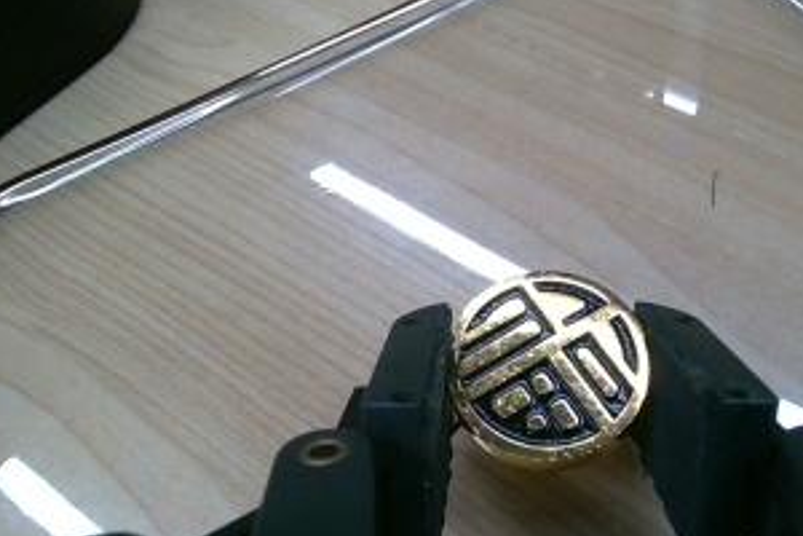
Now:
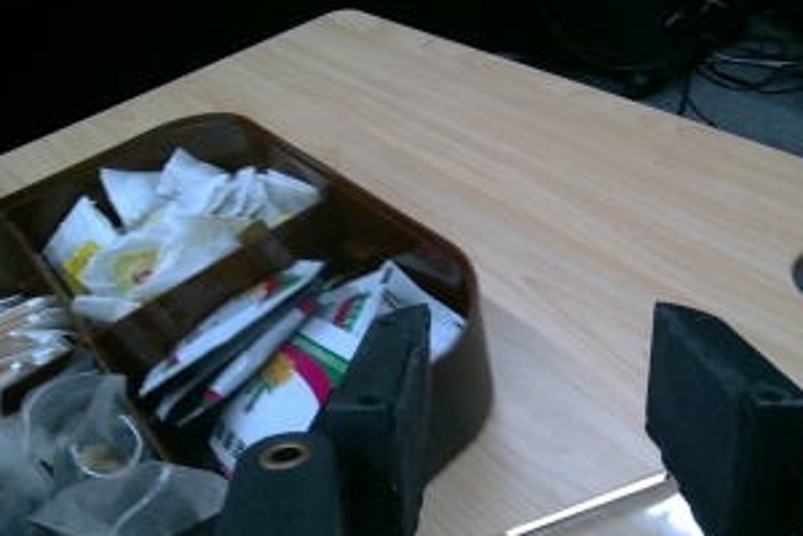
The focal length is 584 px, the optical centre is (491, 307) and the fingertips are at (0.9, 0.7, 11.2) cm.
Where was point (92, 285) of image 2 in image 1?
out of view
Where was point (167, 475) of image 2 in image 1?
out of view
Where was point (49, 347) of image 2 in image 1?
out of view
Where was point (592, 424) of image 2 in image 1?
[271, 13]
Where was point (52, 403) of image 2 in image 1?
out of view
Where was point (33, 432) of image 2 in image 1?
out of view
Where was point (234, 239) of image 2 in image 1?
out of view
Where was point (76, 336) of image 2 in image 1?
out of view
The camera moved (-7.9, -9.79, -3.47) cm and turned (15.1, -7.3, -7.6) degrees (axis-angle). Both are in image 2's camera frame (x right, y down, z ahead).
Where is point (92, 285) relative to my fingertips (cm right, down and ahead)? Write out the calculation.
Match in image 1: out of view, so can't triangulate
Depth ≈ 26.6 cm
Right of the camera ≈ -18.4 cm
Down from the camera ≈ -1.0 cm
Offset = (right, down, depth) - fingertips = (-18.4, -1.0, 26.6) - (0.9, 0.7, 11.2) = (-19.3, -1.7, 15.4) cm
Between the fingers? no
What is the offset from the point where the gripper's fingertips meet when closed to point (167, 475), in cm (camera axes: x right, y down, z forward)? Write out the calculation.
Match in image 1: out of view, so can't triangulate
Depth ≈ 17.9 cm
Right of the camera = (x - centre x) · depth / focal length = (167 - 491) · 17.9 / 584 = -9.9 cm
Down from the camera = (y - centre y) · depth / focal length = (475 - 307) · 17.9 / 584 = 5.1 cm
Offset = (right, down, depth) - fingertips = (-9.9, 5.1, 17.9) - (0.9, 0.7, 11.2) = (-10.8, 4.4, 6.7) cm
Between the fingers? no
